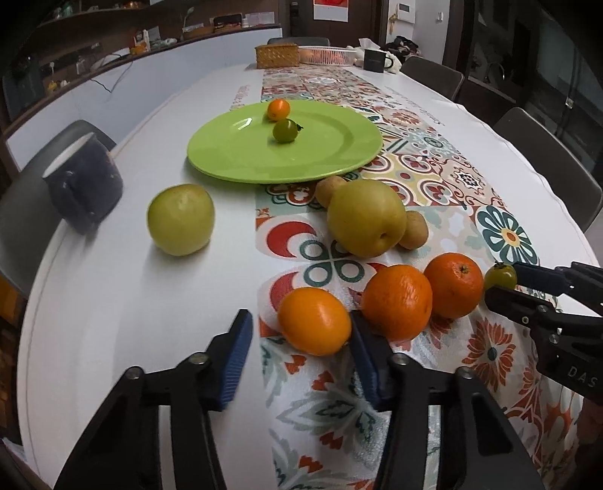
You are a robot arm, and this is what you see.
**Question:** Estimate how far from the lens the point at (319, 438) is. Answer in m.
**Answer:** 0.090 m.

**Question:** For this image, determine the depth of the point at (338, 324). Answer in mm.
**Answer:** 100 mm.

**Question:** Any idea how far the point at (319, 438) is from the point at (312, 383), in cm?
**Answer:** 3.1 cm.

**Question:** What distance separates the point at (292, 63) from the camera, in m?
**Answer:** 0.635 m.

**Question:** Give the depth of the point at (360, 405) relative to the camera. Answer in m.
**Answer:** 0.099 m.

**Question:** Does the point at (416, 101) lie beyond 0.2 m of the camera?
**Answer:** Yes.

